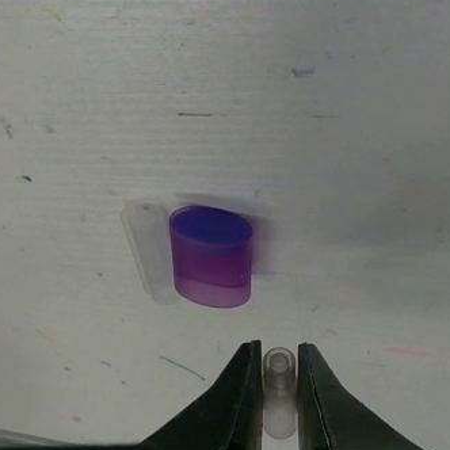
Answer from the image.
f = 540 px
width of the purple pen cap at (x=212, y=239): 2.5 cm
